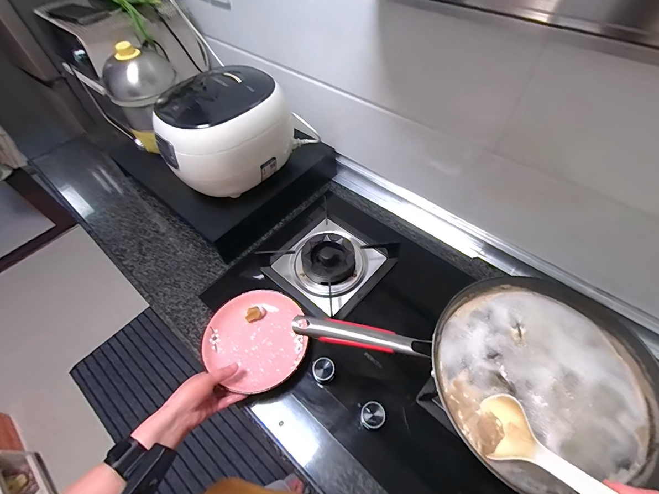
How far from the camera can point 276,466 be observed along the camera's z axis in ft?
4.021

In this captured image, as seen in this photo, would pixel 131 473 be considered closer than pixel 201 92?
Yes

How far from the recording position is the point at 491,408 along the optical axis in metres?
0.442

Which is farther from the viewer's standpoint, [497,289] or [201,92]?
[201,92]

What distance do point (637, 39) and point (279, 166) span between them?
0.773 meters

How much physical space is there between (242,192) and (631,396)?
780mm

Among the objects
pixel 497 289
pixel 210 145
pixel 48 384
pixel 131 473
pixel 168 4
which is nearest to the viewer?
pixel 131 473

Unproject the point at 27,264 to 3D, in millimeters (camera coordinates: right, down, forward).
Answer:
(-1734, 103, 1819)

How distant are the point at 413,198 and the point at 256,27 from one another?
626 millimetres

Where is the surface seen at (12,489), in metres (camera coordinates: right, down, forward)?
(-1.160, 0.889, 1.160)

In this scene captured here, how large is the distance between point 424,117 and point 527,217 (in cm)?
38.2

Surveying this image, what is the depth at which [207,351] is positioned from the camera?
597 millimetres

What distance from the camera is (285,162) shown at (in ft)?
2.568

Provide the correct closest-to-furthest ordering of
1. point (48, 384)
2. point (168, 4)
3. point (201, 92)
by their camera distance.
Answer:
point (201, 92) → point (168, 4) → point (48, 384)

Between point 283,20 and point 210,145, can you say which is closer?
point 210,145

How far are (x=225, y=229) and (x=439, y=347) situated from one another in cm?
50.2

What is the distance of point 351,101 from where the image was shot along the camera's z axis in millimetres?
789

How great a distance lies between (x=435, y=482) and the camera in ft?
2.326

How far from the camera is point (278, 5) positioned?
844 mm

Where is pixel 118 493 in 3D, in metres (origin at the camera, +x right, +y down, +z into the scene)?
(-0.259, 0.302, 0.389)

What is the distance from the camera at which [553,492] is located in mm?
393

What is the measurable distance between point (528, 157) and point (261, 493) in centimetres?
93.7

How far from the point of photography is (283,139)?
71.3cm
